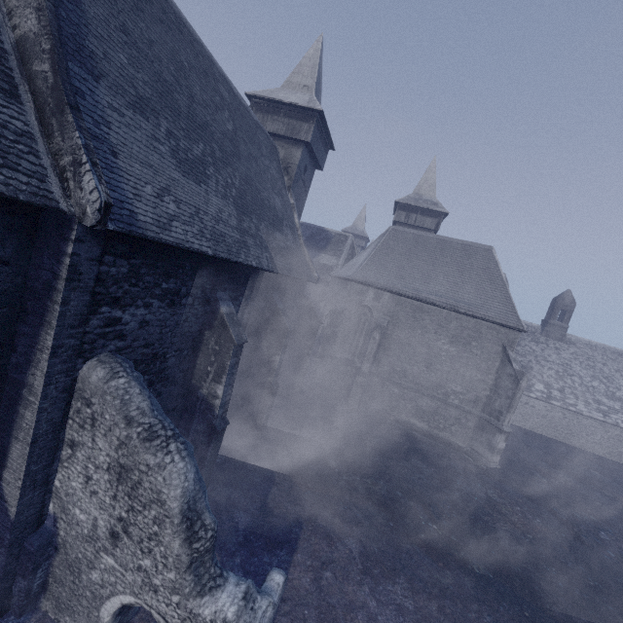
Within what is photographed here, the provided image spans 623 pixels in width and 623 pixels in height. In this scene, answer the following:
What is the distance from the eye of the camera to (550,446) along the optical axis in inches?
946

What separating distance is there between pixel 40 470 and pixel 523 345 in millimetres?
35256

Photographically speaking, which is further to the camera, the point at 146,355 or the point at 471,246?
the point at 471,246

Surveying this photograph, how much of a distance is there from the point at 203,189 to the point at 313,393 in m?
14.9

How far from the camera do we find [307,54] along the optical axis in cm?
1756

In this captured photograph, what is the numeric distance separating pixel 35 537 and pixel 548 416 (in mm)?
32901

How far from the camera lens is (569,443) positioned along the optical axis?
2606 centimetres

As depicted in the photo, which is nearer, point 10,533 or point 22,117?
point 22,117

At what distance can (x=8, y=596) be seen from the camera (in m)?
5.34

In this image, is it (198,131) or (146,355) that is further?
(198,131)

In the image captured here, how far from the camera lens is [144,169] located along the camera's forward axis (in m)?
5.91

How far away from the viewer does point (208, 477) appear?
930 centimetres

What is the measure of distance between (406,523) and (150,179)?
496 inches

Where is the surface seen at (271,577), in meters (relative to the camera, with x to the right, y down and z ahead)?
(-0.74, 4.85, 5.67)

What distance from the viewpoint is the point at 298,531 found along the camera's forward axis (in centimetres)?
902

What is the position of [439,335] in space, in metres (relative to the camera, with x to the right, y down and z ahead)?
(7.53, 1.40, 18.31)

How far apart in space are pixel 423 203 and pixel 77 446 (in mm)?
27249

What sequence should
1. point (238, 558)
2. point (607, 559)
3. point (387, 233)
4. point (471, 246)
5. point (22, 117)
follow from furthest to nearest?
point (387, 233), point (471, 246), point (607, 559), point (238, 558), point (22, 117)

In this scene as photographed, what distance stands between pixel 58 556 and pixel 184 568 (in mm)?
2751

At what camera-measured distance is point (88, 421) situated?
5.21 meters

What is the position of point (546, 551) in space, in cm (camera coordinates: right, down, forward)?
(865, 883, 1146)

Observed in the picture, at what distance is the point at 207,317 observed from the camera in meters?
8.62

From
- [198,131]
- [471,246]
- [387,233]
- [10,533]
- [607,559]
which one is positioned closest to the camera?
[10,533]
